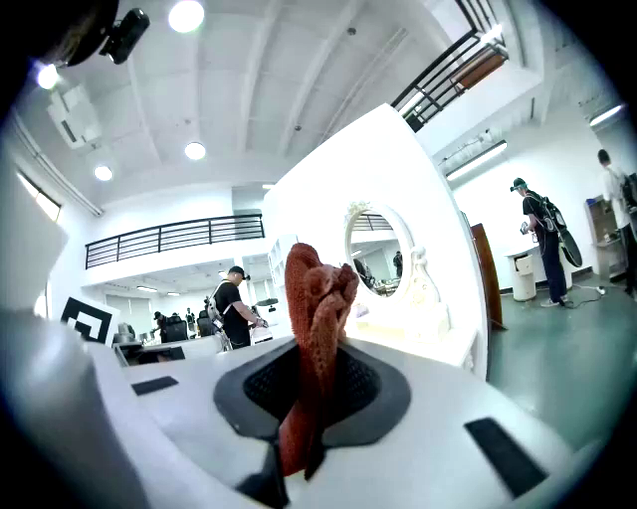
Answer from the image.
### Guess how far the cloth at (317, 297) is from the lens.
approximately 95 mm

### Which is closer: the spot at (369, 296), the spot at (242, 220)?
the spot at (369, 296)

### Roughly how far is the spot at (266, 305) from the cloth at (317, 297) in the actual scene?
approximately 3287 mm

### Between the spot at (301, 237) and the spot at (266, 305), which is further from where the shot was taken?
the spot at (266, 305)

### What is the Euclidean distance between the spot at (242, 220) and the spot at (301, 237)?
approximately 3234 mm

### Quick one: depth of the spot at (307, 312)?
approximately 92 mm

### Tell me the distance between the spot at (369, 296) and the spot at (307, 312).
approximately 939 mm

